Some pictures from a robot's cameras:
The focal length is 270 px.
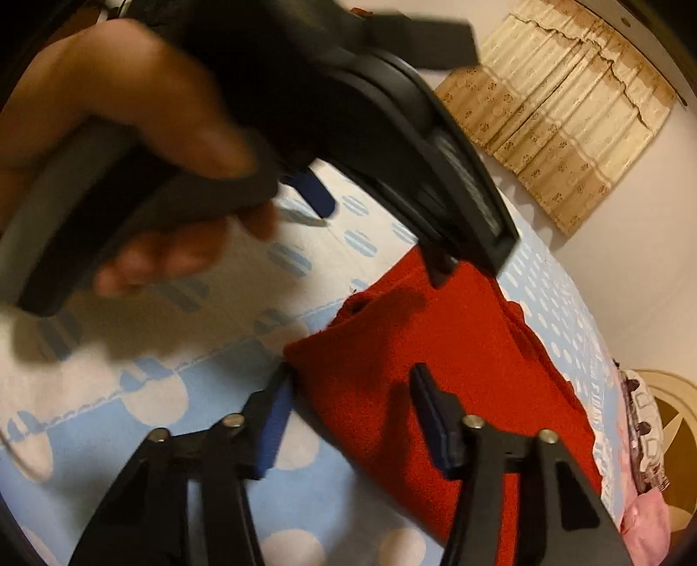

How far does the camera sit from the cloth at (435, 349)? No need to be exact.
16cm
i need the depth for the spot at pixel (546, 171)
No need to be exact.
137cm
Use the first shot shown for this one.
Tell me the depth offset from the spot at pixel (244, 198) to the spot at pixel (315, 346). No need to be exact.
4cm
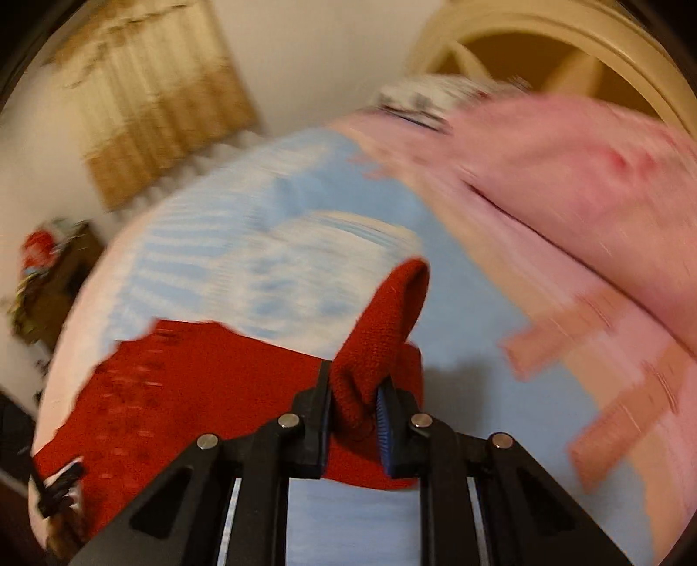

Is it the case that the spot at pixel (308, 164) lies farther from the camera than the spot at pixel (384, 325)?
yes
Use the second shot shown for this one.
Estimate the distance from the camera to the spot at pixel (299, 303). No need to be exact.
35cm
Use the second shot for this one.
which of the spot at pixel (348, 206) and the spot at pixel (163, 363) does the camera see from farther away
the spot at pixel (348, 206)
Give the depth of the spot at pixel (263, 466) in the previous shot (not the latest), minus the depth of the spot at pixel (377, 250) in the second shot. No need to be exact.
-31cm
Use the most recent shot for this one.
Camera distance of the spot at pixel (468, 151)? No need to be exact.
37cm
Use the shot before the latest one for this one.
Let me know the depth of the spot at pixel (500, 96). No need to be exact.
131cm
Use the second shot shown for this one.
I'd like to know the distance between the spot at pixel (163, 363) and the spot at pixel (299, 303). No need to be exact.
24cm
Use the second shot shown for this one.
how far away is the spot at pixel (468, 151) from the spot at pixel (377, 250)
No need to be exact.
24cm
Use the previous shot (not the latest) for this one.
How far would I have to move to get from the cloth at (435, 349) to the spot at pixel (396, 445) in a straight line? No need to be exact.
7cm
